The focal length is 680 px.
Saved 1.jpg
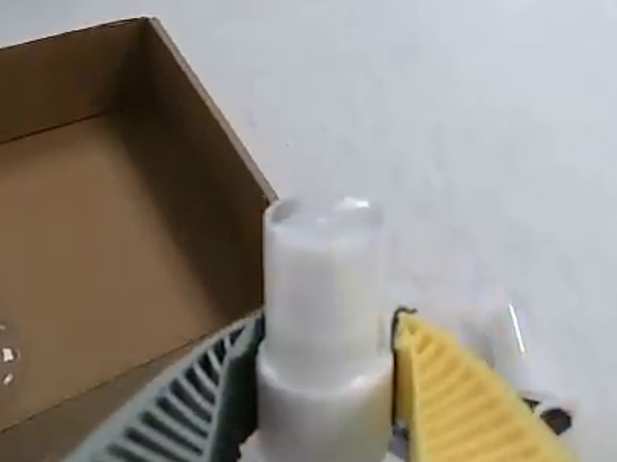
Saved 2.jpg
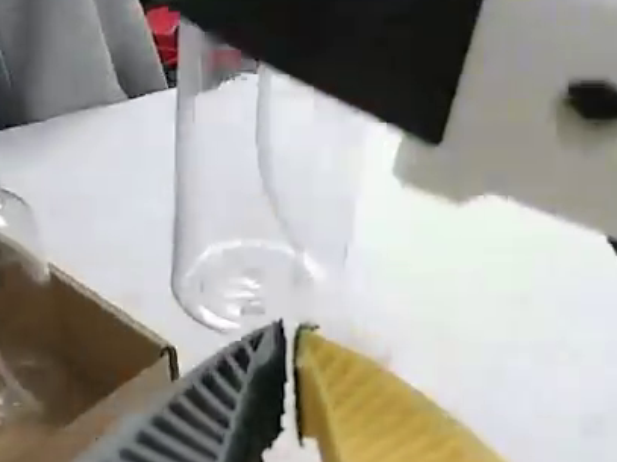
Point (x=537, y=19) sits 0.08 m from the camera.
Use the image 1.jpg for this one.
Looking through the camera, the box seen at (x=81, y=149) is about 0.32 m away.
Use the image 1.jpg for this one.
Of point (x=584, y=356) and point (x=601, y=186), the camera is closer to point (x=584, y=356).
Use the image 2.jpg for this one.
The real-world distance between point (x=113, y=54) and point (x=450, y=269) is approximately 0.39 m.
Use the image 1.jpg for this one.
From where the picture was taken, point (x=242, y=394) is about 0.11 m away.
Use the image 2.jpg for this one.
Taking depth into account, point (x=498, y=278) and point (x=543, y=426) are 0.10 m apart.
